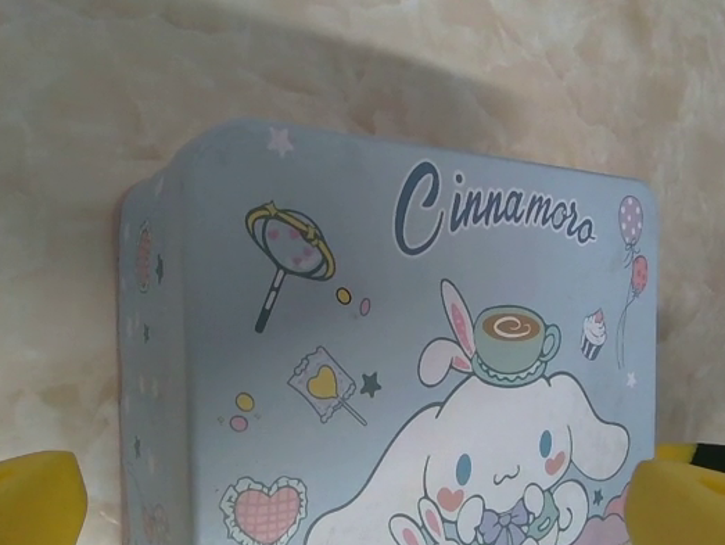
Estimate the distance that separates the point at (533, 2) and the point at (681, 193). Answer in inches.
7.1 inches
Between the point at (691, 189) and the point at (151, 60), what's the distance in inches?
14.2 inches
How far back is the point at (691, 189) relative to the point at (85, 384), as seen by the camera in inches?
8.8 inches
Camera-to-point at (533, 2) range in inches?
10.9 inches
Determine the distance from the point at (85, 384) to the point at (445, 128). Answer in inches.
6.9 inches
How far back from the lens is the point at (445, 128) in inches?
9.5 inches
Looking at this photo, what's the depth of the point at (681, 193) in inches?
14.6 inches
